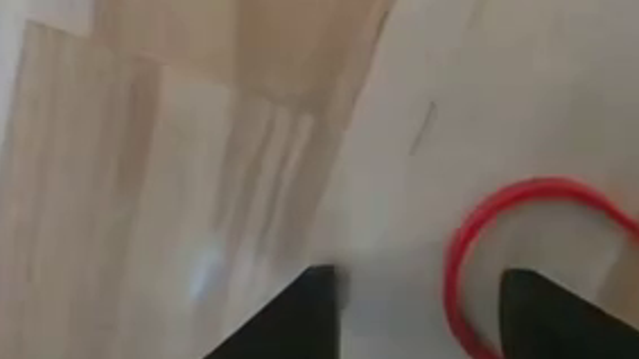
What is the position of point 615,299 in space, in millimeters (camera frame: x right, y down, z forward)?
(44, 18, 105)

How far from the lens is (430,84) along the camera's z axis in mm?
93

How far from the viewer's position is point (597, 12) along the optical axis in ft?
0.290

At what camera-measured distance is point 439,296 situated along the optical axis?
10.6 centimetres

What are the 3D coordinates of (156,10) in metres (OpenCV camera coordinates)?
(-0.020, -0.021, 0.091)

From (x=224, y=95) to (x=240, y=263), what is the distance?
0.081ft

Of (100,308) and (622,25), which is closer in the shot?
(622,25)

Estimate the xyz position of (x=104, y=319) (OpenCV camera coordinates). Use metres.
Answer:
(-0.032, 0.021, 0.110)

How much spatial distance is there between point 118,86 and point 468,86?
0.045 metres

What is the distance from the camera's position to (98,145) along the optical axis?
98 millimetres

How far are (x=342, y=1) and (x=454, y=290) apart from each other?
0.145ft

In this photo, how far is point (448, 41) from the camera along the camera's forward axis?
91mm

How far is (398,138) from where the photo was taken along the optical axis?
9.6cm

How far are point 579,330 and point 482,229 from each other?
2.3 centimetres

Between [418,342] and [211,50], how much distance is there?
0.172 ft

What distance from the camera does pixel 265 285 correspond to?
10.6cm

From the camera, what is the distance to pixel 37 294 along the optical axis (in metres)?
0.109

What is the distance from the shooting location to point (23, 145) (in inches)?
3.89
